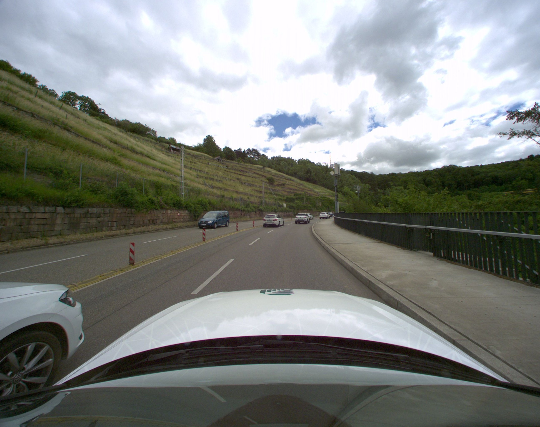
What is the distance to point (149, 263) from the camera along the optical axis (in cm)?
641

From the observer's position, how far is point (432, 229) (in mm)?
6016

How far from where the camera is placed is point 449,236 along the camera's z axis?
5.41 metres

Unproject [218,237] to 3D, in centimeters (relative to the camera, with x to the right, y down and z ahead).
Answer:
(-348, 160, 1281)

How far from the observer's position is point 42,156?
11969mm

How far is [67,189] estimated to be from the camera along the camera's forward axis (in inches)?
450

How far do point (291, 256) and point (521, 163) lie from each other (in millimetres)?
12313

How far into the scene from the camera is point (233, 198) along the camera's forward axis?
36.6 m

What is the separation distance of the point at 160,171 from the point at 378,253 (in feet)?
113

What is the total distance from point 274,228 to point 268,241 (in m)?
9.84

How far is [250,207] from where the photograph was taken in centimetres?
4110

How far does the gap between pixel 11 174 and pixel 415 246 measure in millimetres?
18078

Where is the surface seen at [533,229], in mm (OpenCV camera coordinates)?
(4638, 304, 3612)

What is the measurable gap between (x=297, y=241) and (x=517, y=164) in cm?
1150

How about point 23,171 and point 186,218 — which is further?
point 186,218

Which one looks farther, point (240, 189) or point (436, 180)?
point (240, 189)

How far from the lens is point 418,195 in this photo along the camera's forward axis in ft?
39.9

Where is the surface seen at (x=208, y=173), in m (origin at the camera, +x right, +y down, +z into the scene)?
(-19.67, -11.50, 60.57)

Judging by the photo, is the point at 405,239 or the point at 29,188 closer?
the point at 405,239

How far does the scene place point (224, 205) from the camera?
31250 mm

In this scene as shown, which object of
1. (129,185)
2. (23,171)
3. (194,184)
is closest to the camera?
(23,171)

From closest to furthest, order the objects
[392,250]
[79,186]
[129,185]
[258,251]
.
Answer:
[392,250]
[258,251]
[79,186]
[129,185]

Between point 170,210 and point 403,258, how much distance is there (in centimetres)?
1917
